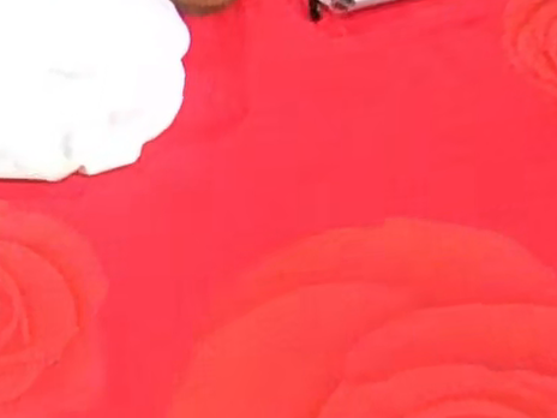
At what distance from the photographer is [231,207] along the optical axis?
351 millimetres

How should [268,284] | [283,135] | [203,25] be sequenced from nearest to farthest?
[268,284] → [283,135] → [203,25]

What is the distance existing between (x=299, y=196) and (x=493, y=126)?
0.332ft

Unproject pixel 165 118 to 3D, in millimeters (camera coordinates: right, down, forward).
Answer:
(-53, -42, 375)

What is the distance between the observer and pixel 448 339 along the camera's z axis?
32.6 cm

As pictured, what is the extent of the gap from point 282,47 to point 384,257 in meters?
0.13

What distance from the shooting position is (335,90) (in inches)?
15.75

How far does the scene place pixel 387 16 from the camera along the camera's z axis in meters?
0.43

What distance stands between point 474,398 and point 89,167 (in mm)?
184

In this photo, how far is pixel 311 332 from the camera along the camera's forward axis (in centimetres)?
32.2

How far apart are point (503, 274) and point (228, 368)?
121mm

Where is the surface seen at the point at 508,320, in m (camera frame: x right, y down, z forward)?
(0.090, 0.044, 0.334)

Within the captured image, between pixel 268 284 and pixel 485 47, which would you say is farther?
pixel 485 47

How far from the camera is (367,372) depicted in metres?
0.31

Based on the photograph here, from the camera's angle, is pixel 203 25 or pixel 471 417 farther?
pixel 203 25

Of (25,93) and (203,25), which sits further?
(203,25)

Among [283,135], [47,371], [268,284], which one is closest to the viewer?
[47,371]

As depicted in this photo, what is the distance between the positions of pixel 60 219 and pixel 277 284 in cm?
9.6

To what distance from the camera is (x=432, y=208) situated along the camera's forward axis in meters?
0.36

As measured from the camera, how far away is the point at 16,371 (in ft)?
0.98

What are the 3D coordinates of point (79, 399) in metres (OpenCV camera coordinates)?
(-0.074, 0.071, 0.295)

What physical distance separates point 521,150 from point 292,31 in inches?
5.07

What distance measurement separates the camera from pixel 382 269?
34.2cm
